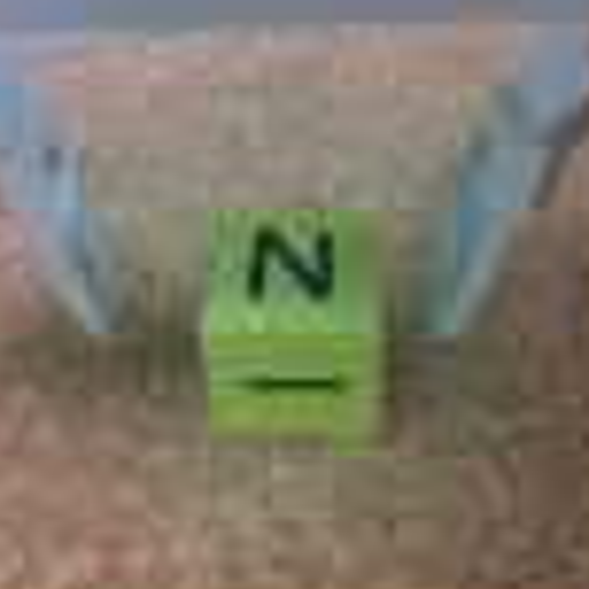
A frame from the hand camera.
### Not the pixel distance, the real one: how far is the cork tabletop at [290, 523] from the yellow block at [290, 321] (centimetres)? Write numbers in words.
Four centimetres

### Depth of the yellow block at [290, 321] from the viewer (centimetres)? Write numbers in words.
Sixteen centimetres

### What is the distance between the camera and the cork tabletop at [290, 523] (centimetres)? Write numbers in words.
Sixteen centimetres

